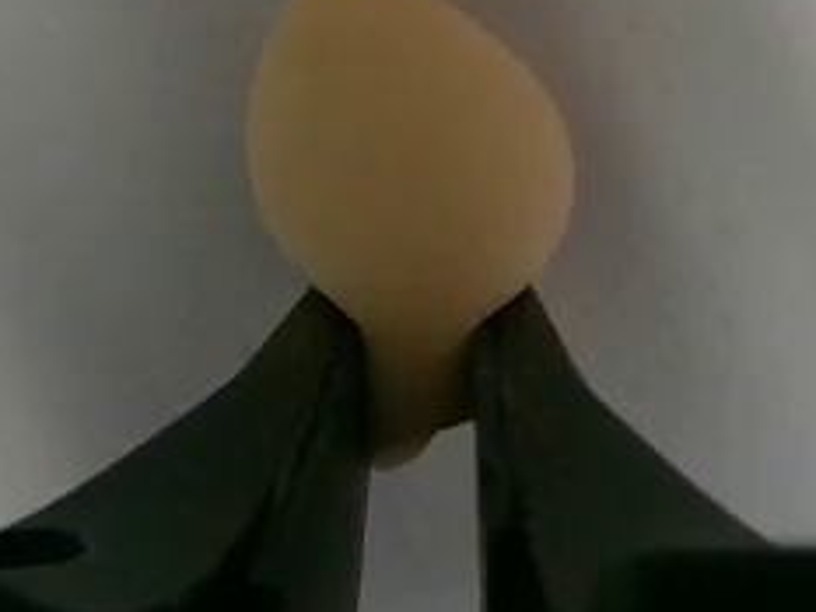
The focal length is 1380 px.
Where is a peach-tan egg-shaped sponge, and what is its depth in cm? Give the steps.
Position in the image: (408, 152)
Edges: (286, 251), (559, 115)
Span in pixels = √((559 - 286)² + (251 - 115)²) = 305 px
Actual span ≈ 3.0 cm
Distance from the camera = focal length × actual span / span in pixels = 1380 × 3.0 / 305 = 13.6 cm
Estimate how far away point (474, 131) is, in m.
0.130
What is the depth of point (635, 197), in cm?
15.5
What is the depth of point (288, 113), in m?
0.133
